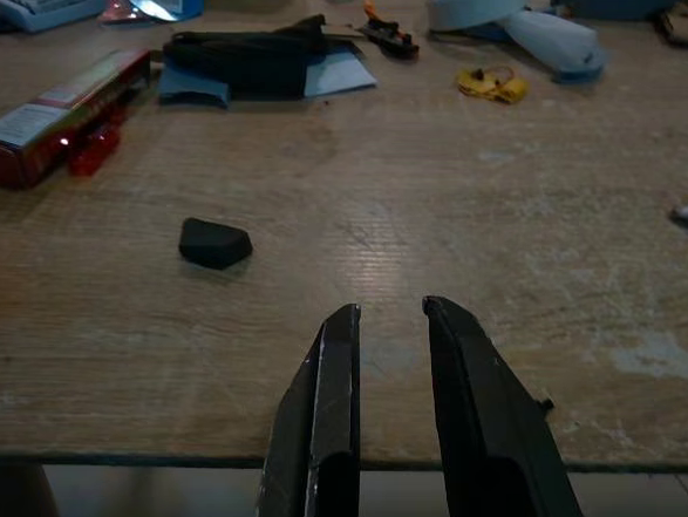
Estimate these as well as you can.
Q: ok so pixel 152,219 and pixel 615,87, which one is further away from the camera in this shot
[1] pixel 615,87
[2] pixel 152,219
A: [1] pixel 615,87
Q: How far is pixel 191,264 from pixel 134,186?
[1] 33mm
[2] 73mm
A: [2] 73mm
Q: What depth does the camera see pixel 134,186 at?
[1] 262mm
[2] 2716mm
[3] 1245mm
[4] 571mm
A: [1] 262mm
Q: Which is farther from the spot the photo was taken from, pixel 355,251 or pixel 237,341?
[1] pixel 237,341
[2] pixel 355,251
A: [2] pixel 355,251
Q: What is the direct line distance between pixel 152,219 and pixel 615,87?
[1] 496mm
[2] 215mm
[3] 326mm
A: [3] 326mm
